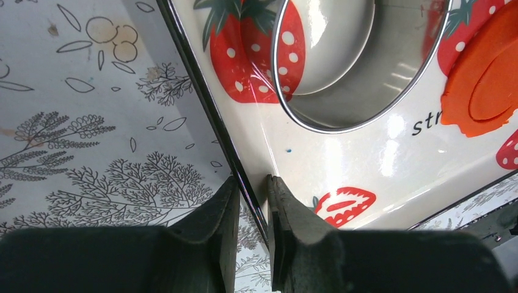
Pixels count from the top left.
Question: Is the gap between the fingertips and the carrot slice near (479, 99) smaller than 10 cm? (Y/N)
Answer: N

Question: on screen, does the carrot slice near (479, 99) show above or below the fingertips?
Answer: above

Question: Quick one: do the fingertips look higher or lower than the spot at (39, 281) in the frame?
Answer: higher

